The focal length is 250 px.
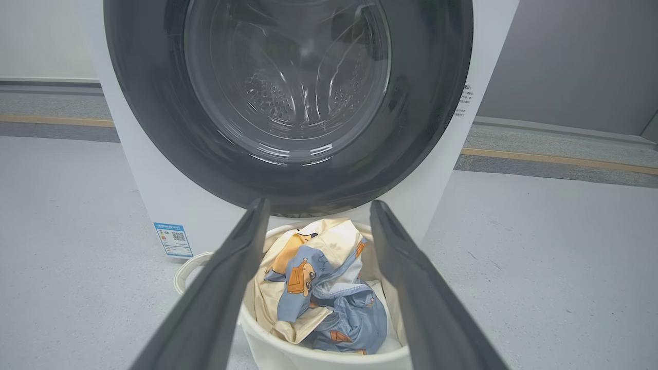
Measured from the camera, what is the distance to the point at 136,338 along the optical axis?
1.608ft

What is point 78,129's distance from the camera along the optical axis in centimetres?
113.6

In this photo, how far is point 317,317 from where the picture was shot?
0.357 meters

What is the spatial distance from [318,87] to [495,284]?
27.21 inches

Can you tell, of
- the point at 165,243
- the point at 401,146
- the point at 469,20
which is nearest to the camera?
the point at 469,20

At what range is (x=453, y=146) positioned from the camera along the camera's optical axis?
0.425 meters

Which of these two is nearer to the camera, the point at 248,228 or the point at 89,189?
the point at 248,228

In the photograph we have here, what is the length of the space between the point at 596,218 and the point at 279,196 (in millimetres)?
1258

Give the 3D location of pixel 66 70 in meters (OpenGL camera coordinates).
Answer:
(-1.362, 0.578, -1.232)

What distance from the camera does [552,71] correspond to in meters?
1.238

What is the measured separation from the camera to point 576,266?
2.473ft

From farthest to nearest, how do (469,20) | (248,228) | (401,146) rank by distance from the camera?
1. (401,146)
2. (469,20)
3. (248,228)

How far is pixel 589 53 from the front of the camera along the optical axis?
1184 millimetres

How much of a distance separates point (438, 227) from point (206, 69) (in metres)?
0.796

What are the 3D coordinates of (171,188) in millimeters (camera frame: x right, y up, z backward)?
(-309, -16, -495)

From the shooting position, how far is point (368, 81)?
1.232ft

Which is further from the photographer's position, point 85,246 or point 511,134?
point 511,134

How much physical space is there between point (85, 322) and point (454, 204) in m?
1.123

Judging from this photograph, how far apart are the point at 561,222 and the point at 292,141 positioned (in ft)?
3.524

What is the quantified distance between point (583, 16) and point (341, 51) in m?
1.484

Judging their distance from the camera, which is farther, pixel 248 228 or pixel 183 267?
pixel 183 267

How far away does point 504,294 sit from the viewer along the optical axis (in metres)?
0.657

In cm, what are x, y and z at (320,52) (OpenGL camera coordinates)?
(-1.3, 19.2, -37.8)
